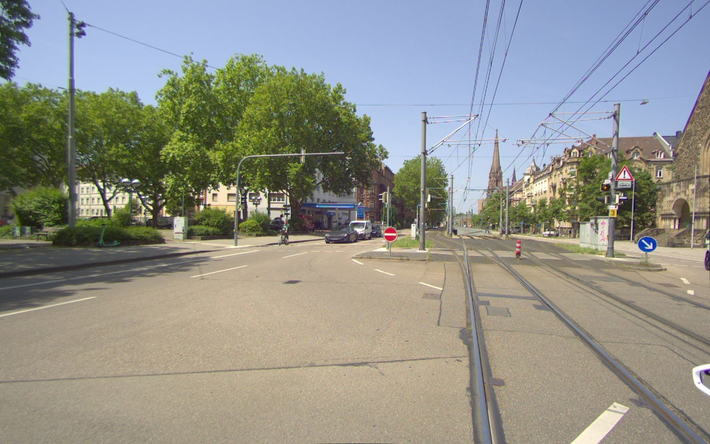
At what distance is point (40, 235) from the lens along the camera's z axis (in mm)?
22453

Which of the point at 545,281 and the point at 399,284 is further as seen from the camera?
the point at 545,281

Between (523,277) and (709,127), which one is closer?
(523,277)

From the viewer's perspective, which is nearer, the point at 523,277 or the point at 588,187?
the point at 523,277

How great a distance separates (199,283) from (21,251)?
40.7 ft

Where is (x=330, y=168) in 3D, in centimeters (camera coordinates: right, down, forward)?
(-347, -699, 4676)

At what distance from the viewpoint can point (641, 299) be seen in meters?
7.59

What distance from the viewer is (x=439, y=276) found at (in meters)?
10.3

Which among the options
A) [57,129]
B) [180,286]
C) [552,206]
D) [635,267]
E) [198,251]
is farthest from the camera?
[552,206]

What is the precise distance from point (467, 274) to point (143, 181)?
165ft

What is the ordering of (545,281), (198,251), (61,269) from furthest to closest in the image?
(198,251)
(61,269)
(545,281)

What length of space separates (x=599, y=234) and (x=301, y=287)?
70.2 feet

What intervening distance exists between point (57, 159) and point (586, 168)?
75.9m

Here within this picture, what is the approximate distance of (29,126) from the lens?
1742 inches

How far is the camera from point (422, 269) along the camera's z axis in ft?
39.3

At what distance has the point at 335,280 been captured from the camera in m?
9.64

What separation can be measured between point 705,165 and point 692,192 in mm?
7657

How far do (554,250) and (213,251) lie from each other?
19.2 metres

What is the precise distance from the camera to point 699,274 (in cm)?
1187

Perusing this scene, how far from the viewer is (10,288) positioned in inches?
347

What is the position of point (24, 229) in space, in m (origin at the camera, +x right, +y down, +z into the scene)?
(-20.86, 0.30, 22.82)

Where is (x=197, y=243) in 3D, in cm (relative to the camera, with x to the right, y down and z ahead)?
(-1035, 118, 2357)

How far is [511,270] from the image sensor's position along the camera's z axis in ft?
39.8
